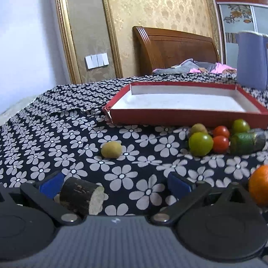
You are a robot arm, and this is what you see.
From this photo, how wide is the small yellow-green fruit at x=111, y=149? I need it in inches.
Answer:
1.2 in.
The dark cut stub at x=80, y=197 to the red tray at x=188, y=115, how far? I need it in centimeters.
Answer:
19.9 cm.
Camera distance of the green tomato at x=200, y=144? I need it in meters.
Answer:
0.181 m.
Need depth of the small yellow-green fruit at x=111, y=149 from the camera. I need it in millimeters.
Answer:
215 mm.
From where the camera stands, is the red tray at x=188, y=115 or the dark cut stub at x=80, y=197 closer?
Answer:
The dark cut stub.
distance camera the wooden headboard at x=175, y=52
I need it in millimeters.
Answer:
1378 mm.
